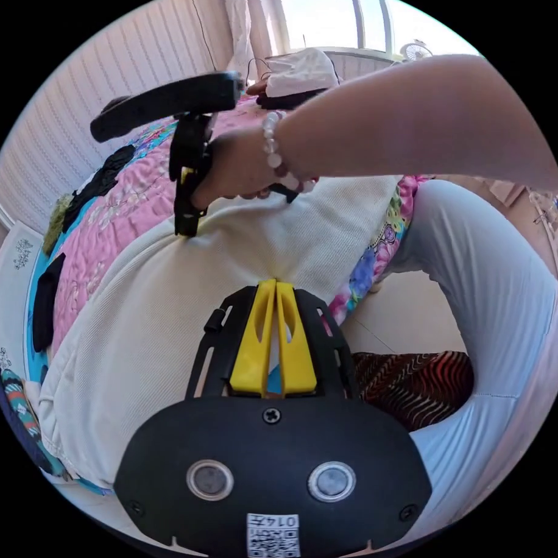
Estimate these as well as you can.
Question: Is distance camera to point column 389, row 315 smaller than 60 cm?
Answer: No.

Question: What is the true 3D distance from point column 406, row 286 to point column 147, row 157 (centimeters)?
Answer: 143 cm.

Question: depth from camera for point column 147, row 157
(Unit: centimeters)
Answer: 48 cm.

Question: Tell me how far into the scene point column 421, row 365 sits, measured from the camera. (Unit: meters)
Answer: 0.24 m.

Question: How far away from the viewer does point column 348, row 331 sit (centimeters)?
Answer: 79 cm.

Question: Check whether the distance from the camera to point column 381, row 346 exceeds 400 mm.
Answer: Yes.

